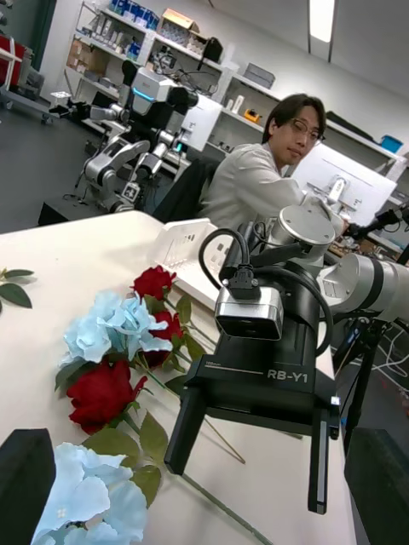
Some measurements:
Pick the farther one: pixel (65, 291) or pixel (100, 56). pixel (100, 56)
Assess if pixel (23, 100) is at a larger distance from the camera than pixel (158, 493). yes
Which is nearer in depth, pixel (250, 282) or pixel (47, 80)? pixel (250, 282)
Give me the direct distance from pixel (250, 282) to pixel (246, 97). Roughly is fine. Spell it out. five hundred ninety-seven centimetres
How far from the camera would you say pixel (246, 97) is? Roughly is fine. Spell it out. five hundred forty-one centimetres
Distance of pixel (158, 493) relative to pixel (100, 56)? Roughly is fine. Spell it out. seven hundred ten centimetres
